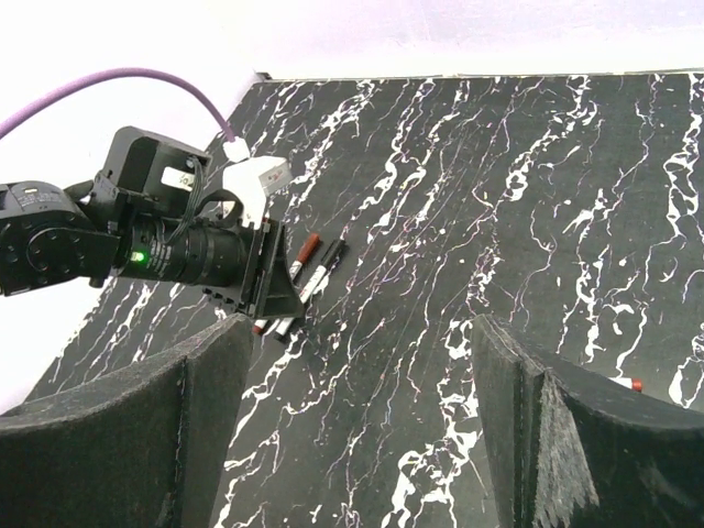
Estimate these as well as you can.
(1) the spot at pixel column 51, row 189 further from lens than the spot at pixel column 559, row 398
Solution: yep
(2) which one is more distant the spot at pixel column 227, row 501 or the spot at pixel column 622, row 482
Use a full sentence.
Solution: Comparing how far the spot at pixel column 227, row 501 and the spot at pixel column 622, row 482 are from the camera, the farther is the spot at pixel column 227, row 501.
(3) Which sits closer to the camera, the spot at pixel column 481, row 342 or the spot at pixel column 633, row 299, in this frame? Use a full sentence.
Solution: Of the spot at pixel column 481, row 342 and the spot at pixel column 633, row 299, the lower depth value goes to the spot at pixel column 481, row 342.
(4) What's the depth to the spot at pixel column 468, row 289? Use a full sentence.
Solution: In this image, the depth of the spot at pixel column 468, row 289 is roughly 48.0 cm.
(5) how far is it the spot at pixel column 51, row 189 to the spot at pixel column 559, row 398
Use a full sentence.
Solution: From the spot at pixel column 51, row 189 to the spot at pixel column 559, row 398 it is 38.3 cm.
